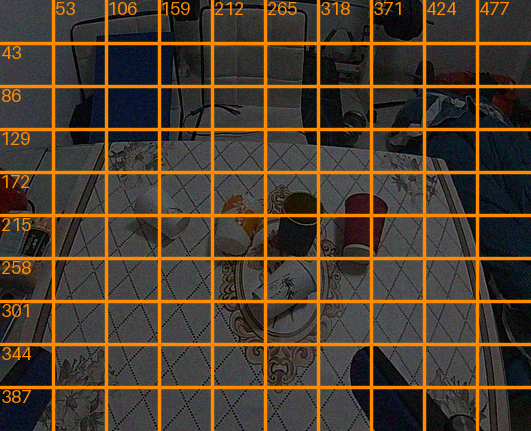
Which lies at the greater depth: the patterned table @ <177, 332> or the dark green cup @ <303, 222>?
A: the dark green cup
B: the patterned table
A
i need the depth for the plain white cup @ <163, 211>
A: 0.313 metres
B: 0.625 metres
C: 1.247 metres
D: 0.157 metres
B
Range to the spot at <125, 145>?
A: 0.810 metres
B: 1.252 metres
A
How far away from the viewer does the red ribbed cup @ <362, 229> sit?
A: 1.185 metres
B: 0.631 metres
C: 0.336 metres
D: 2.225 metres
B
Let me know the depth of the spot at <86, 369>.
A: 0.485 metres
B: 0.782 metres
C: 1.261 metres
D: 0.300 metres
A
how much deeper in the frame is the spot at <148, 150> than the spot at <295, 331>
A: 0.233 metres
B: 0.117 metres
A
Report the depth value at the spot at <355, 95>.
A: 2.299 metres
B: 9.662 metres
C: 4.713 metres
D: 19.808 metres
A
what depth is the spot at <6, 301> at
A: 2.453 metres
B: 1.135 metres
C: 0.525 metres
C
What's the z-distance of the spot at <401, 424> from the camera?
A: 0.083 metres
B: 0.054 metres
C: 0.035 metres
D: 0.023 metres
A
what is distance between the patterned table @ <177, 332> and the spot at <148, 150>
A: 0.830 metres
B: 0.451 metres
B
